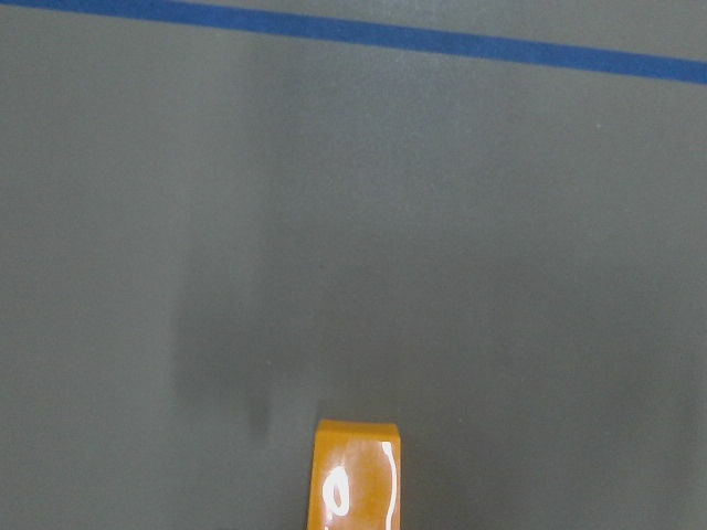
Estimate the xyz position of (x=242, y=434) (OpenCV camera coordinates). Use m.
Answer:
(-0.046, 0.069, 0.207)

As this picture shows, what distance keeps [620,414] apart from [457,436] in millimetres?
67

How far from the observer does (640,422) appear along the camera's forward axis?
207 mm

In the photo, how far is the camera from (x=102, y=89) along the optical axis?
218 mm

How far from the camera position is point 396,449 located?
0.606ft

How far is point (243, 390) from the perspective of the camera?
0.208 meters

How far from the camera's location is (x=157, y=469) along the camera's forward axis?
206 mm

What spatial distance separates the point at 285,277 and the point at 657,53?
0.608 ft

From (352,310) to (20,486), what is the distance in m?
0.152

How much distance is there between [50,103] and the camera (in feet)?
0.713

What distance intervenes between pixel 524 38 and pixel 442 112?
48 mm

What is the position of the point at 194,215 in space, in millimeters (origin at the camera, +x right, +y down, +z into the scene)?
(-67, -20, 214)

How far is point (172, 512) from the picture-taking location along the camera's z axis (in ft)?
0.672

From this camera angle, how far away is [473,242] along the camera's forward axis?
0.697 ft

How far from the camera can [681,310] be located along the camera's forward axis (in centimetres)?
21.0

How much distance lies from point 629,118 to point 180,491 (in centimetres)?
24.1

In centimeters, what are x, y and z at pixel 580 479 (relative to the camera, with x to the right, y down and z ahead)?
(9.1, 8.7, 20.5)

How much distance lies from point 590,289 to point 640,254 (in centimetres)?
2.6
